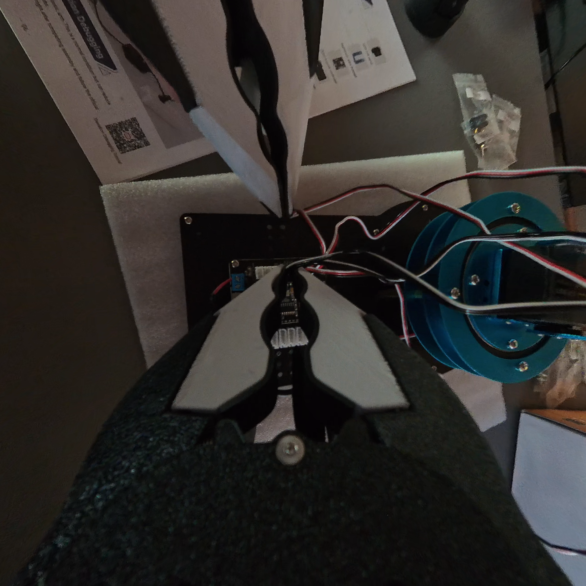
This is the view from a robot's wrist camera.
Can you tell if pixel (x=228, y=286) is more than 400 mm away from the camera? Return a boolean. false
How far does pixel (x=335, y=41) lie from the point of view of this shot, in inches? 8.3 in or so.
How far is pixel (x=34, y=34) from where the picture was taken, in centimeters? Approximately 15.5 cm.
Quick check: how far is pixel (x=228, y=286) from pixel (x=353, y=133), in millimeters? That's roughly 176 mm.
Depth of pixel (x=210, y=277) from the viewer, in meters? I'd estimate 0.174 m.
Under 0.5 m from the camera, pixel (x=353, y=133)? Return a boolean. true
